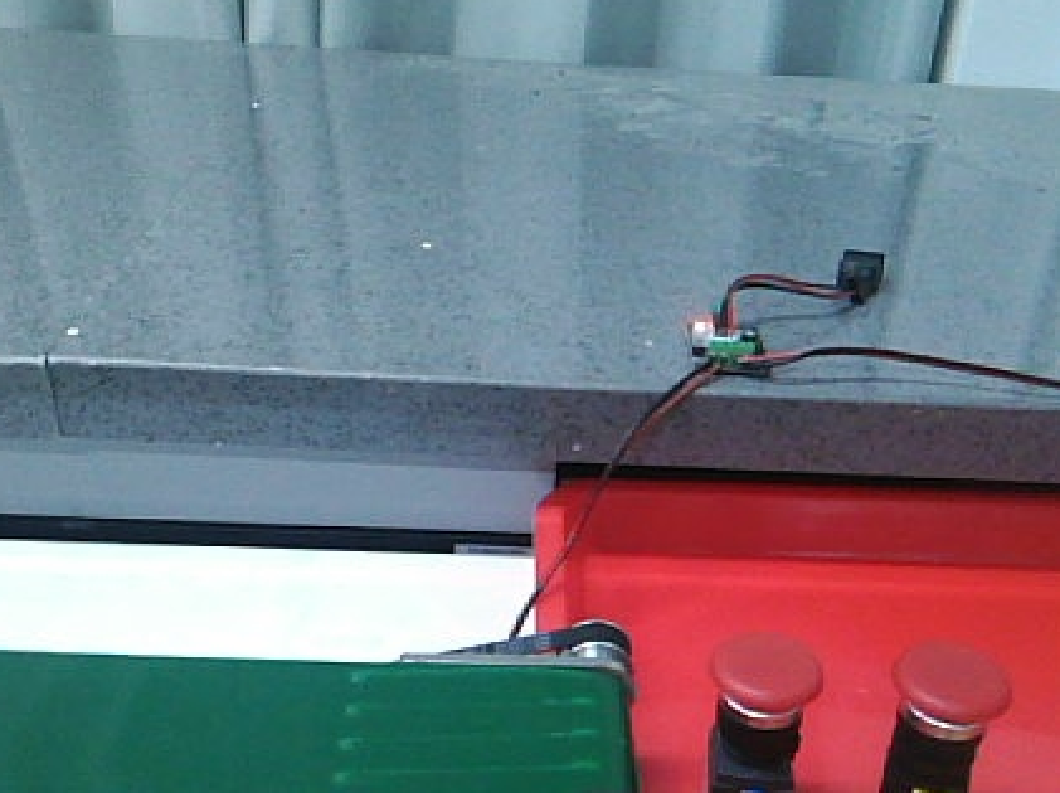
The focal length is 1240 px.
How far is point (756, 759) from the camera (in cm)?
42.2
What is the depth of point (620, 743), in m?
0.393
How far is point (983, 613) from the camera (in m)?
0.581
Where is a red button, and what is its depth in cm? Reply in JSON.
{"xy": [950, 680], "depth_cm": 41.1}
